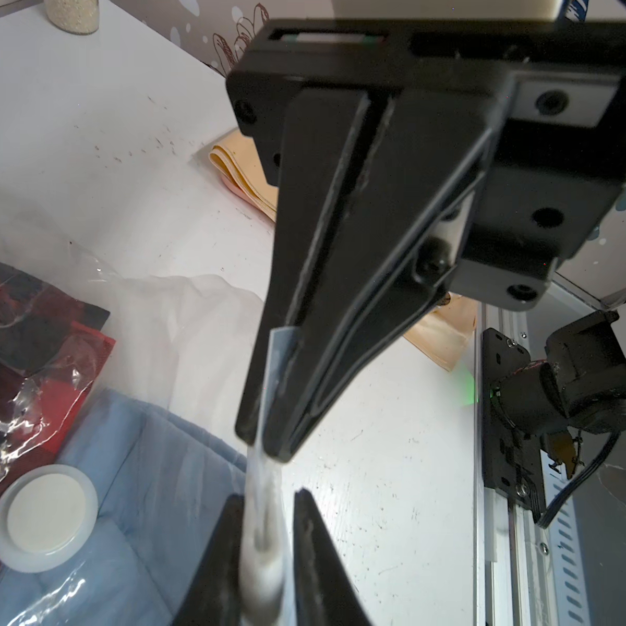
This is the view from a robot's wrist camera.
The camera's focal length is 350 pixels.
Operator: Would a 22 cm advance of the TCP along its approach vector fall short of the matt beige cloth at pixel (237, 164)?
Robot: Yes
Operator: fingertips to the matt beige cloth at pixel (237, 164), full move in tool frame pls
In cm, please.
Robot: 3.6 left, 4.2 up and 37.7 forward
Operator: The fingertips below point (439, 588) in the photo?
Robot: No
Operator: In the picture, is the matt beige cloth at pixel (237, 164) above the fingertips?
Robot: Yes
